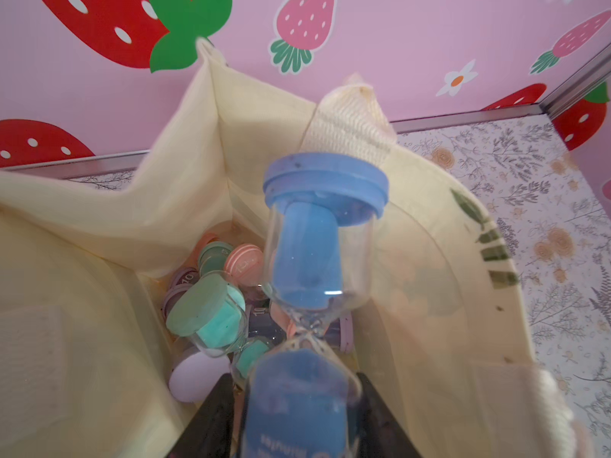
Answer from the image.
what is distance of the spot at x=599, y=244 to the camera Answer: 42.9 cm
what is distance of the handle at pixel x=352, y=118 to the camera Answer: 10.9 cm
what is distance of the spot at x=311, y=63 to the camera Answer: 32.4 cm
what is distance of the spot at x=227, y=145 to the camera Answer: 14.4 cm
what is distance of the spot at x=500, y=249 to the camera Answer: 11.0 cm
